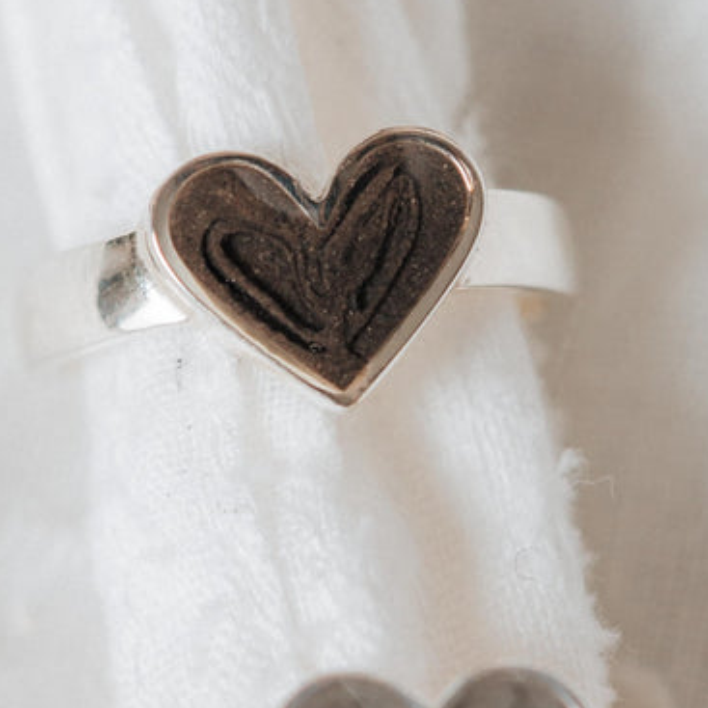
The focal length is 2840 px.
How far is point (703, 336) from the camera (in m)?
0.123
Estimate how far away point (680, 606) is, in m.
0.118
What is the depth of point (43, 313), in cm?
11.4
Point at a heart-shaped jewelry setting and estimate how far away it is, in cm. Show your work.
Location: (325, 253)
Opposite edges: (166, 265), (475, 238)
Apparent span = √((475 − 166)² + (265 − 238)²) = 310 px
True span ≈ 1.2 cm
Distance = focal length × true span / apparent span = 2840 × 1.2 / 310 = 11.0 cm
